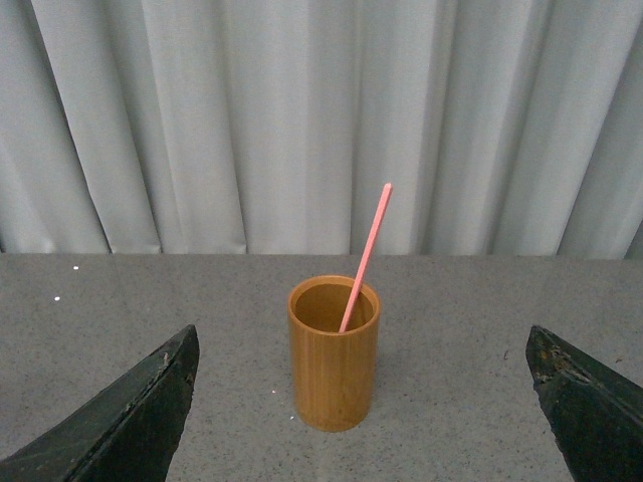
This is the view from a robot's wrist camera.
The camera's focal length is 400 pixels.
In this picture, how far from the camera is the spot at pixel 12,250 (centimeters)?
Roughly 68.9 centimeters
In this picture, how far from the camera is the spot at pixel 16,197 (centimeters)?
Roughly 62.6 centimeters
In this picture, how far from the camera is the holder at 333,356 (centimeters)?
Roughly 33.2 centimeters
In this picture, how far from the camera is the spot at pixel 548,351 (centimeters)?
Roughly 9.1 centimeters
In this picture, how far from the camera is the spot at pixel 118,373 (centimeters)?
Roughly 45.0 centimeters
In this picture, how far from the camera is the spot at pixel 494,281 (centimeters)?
Roughly 59.9 centimeters
